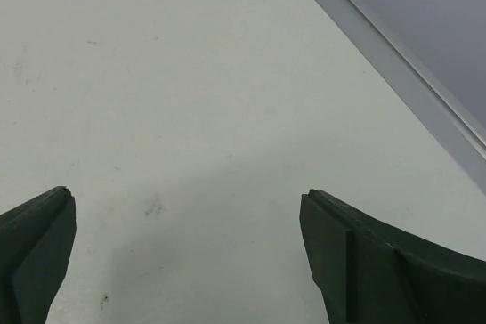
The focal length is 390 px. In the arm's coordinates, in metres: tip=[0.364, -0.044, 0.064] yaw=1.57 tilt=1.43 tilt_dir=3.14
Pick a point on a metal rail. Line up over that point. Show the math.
Metal rail: at (427, 95)
Spot straight below the gripper: (188, 250)
Gap right in the image ≈ 0.182 m
Gap up in the image ≈ 0.125 m
Image right, in the arm's axes = (cos(yaw), sin(yaw)) = (cos(1.57), sin(1.57)) = (0.001, 1.000)
Image up, in the arm's axes = (-sin(yaw), cos(yaw)) = (-1.000, 0.001)
Move = gap right · image right + gap up · image up = 0.182 · (0.001, 1.000) + 0.125 · (-1.000, 0.001) = (-0.125, 0.182) m
New position = tip + move = (0.364, -0.044) + (-0.125, 0.182) = (0.239, 0.138) m
Length of the move = √((-0.125)² + 0.182²) = 0.221 m
Lined up to begin with (within 0.02 m)? 0.221 ≥ 0.02, so no
